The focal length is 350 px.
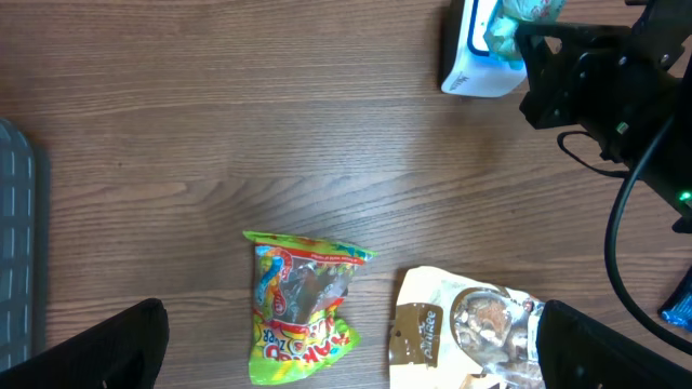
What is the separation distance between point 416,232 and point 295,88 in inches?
8.95

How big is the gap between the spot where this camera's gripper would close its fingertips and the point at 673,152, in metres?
0.237

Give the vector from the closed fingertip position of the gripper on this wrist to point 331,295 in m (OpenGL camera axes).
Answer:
(-0.017, -0.074, -0.282)

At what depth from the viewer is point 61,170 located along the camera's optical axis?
382mm

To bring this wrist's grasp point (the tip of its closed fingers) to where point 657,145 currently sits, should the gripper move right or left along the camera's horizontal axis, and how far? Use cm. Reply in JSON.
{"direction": "right", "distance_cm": 19.5}

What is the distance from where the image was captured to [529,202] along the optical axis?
17.64 inches

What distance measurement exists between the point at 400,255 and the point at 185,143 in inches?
11.14

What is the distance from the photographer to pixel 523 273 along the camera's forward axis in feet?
1.448

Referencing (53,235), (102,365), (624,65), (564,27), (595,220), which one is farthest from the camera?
(595,220)

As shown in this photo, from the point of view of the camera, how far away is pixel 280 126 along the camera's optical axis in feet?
1.361

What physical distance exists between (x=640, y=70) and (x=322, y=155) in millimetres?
295

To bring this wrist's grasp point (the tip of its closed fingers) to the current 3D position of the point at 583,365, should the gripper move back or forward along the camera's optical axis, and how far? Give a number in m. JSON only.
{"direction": "back", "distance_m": 0.021}

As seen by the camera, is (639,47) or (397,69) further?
(397,69)

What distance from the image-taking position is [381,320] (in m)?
0.416

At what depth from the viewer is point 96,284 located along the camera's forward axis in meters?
0.380

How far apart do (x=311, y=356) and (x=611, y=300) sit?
0.393 meters

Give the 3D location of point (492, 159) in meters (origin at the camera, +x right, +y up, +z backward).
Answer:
(0.184, 0.046, -0.445)

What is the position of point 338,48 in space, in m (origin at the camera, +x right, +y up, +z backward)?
(-0.011, 0.181, -0.429)

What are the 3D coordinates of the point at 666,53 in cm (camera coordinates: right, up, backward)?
(23.0, 10.3, -25.1)

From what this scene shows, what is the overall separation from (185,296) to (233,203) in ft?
0.379

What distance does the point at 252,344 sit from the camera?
395 mm

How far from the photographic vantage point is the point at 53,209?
1.244 feet

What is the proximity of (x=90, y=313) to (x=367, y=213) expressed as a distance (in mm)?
324

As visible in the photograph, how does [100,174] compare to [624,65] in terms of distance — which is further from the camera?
[100,174]

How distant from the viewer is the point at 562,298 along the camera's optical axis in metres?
0.446

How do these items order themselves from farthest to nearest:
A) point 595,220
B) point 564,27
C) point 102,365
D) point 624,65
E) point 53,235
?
point 595,220, point 53,235, point 564,27, point 624,65, point 102,365

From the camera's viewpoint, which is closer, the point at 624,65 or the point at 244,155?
the point at 624,65
